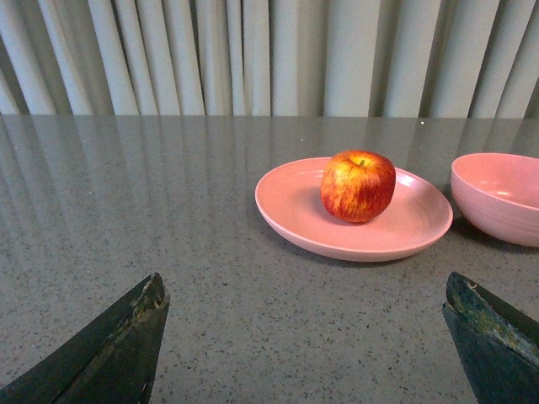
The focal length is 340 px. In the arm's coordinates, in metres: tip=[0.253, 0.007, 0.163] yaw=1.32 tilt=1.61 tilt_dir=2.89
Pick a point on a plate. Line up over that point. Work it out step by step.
Plate: pixel (290, 197)
Spot straight below the gripper: below the image
Offset right in the image ≈ 0.018 m
Offset up in the image ≈ 0.255 m
Image right, in the arm's axes = (cos(yaw), sin(yaw)) = (cos(1.32), sin(1.32)) = (0.248, 0.969)
Image up, in the arm's axes = (-sin(yaw), cos(yaw)) = (-0.969, 0.248)
Move = offset right × image right + offset up × image up = 0.018 × (0.248, 0.969) + 0.255 × (-0.969, 0.248) = (-0.243, 0.081) m
Goal = tip + move = (0.253, 0.007) + (-0.243, 0.081) = (0.010, 0.088) m
Distance to move = √((-0.243)² + 0.081²) = 0.256 m
Lined up before the move (within 0.02 m)? 0.256 ≥ 0.02, so no
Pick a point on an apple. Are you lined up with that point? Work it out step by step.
Apple: pixel (359, 184)
Spot straight below the gripper: below the image
Offset right in the image ≈ 0.073 m
Offset up in the image ≈ 0.195 m
Image right, in the arm's axes = (cos(yaw), sin(yaw)) = (cos(1.32), sin(1.32)) = (0.248, 0.969)
Image up, in the arm's axes = (-sin(yaw), cos(yaw)) = (-0.969, 0.248)
Move = offset right × image right + offset up × image up = 0.073 × (0.248, 0.969) + 0.195 × (-0.969, 0.248) = (-0.171, 0.119) m
Goal = tip + move = (0.253, 0.007) + (-0.171, 0.119) = (0.082, 0.126) m
Distance to move = √((-0.171)² + 0.119²) = 0.208 m
Lined up (within 0.02 m)? 0.208 ≥ 0.02, so no
